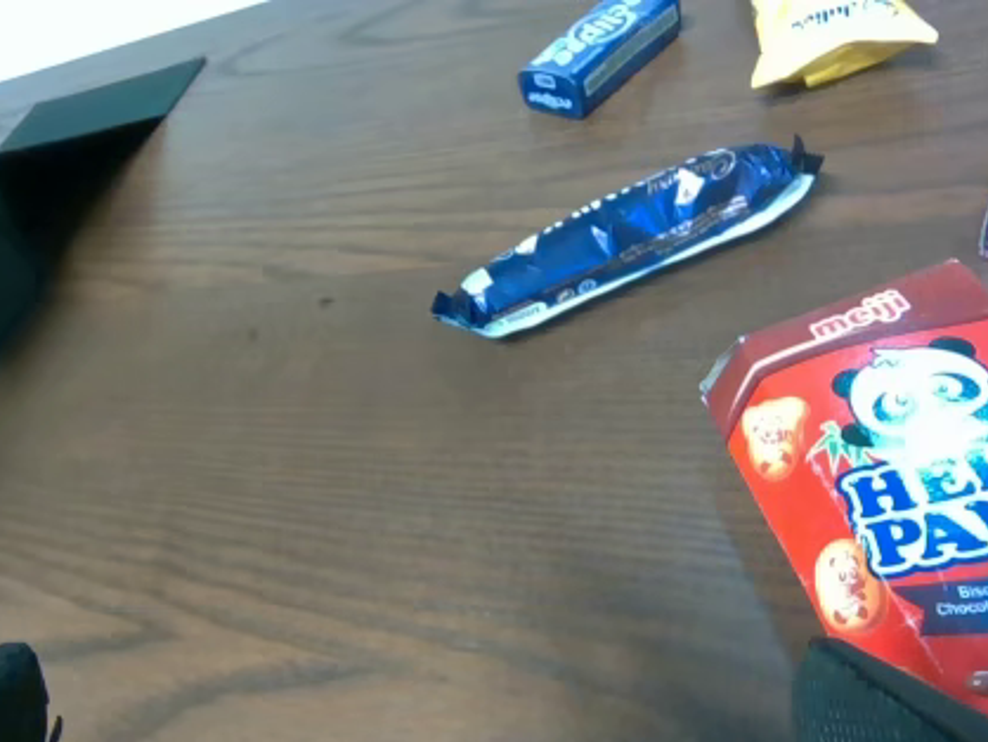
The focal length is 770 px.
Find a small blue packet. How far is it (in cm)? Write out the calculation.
Location: (700, 204)
Endpoints: (435, 318), (816, 155)
Size in the image = √((816 − 435)² + (318 − 155)²) = 414 px
Physical size ≈ 14.8 cm
Distance from the camera = focal length × physical size / size in the image = 770 × 14.8 / 414 = 27.5 cm
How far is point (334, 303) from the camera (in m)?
0.357
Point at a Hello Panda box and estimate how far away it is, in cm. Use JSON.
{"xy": [963, 495], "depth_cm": 16.4}
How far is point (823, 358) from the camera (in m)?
0.197
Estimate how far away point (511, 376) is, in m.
0.289
